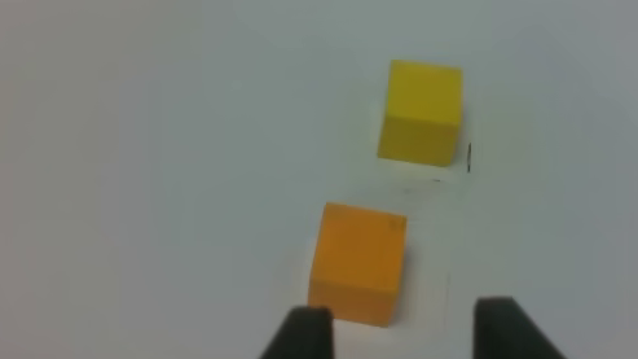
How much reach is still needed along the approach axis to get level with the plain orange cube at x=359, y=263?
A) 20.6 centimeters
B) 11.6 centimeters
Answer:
A
